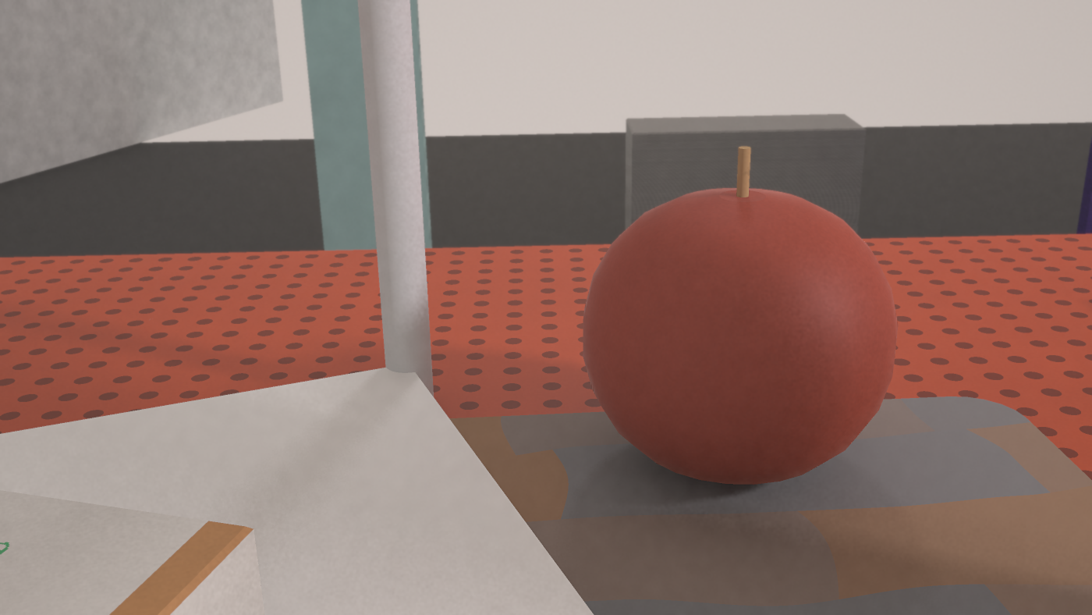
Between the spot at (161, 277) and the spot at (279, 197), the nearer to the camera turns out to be the spot at (161, 277).
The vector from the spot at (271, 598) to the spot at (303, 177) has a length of 3929 mm.
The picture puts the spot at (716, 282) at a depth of 210 mm.
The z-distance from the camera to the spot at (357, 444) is 240 mm.
